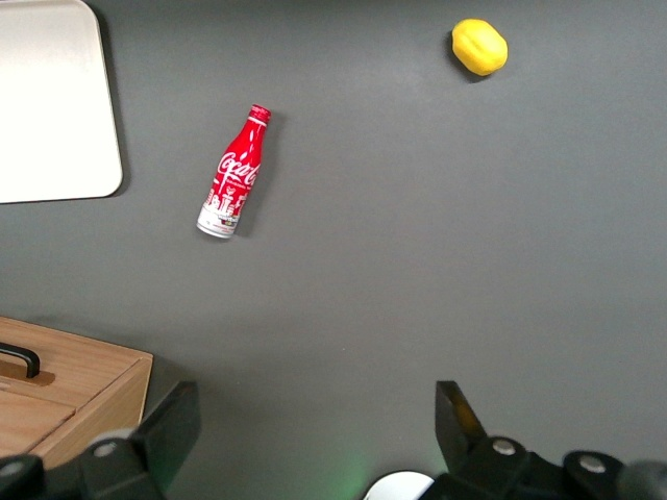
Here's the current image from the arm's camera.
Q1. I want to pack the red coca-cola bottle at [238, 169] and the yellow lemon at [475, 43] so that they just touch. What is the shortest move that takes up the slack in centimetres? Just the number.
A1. 25.8

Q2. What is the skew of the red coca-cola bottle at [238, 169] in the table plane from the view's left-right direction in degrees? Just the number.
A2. 65

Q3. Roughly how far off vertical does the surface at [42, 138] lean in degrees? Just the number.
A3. 89

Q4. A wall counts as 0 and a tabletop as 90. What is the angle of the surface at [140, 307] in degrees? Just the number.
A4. 90

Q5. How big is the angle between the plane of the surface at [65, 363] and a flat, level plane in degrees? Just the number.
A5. 88

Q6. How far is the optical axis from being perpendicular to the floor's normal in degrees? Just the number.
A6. 79

